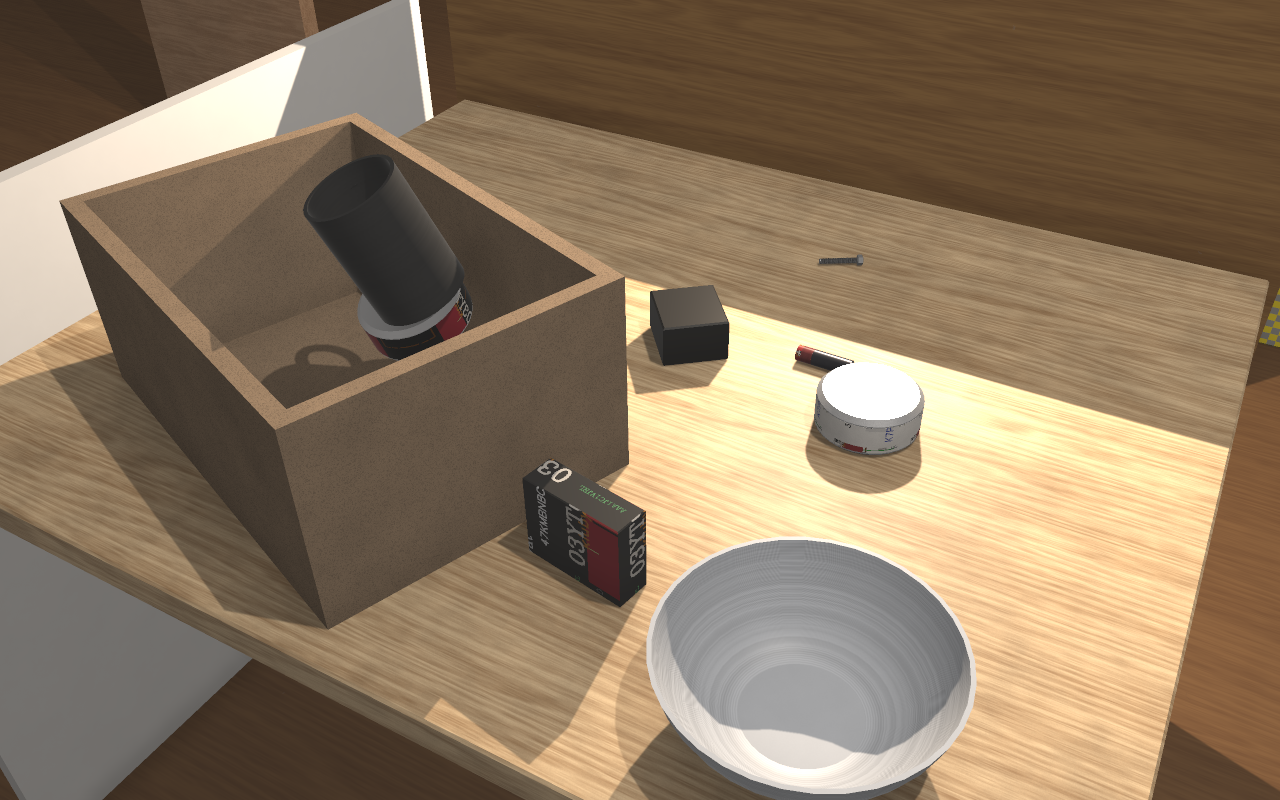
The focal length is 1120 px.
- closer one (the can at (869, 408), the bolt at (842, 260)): The can.
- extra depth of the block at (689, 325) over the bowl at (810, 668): 0.252 m.
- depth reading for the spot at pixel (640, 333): 1.025 m.
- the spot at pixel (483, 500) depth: 0.787 m.
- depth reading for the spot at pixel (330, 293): 1.064 m.
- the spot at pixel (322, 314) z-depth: 1.051 m.
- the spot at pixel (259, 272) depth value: 1.004 m.
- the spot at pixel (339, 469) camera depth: 0.688 m.
